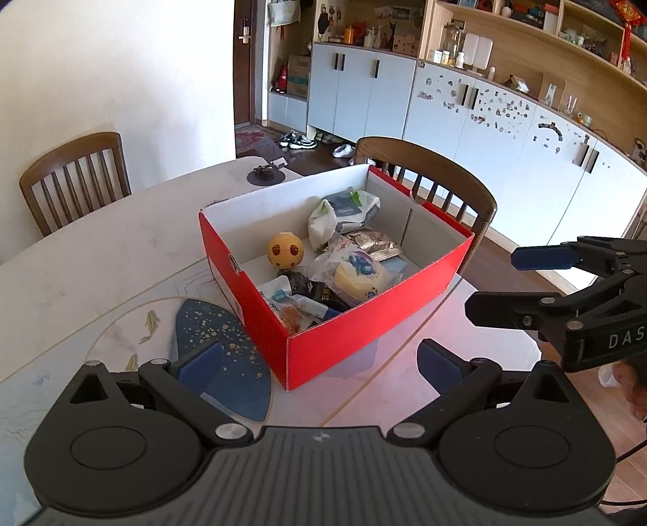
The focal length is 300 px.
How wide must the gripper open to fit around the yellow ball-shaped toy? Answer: 47 millimeters.
